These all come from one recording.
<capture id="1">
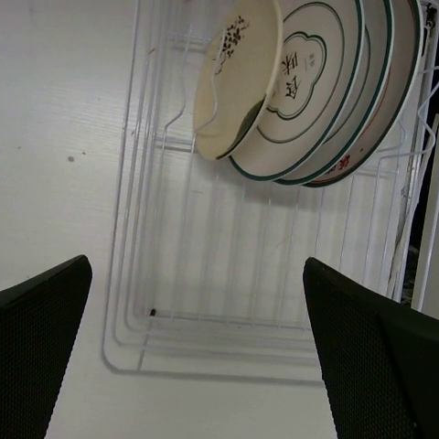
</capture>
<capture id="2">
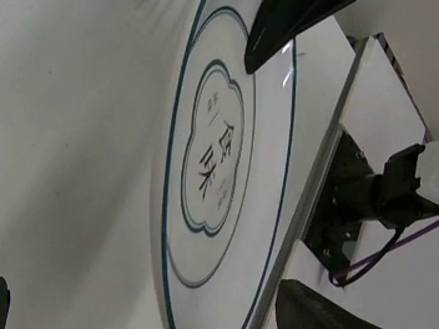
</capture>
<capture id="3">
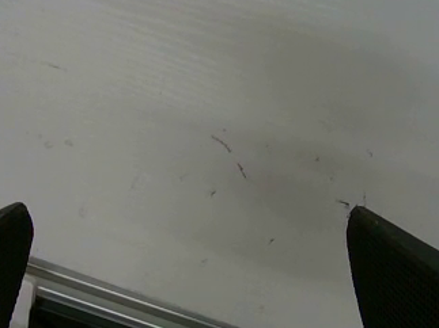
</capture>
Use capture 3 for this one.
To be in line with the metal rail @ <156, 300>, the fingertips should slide 1.4 inches left.
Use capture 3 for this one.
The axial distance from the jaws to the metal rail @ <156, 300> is 3.5 inches.
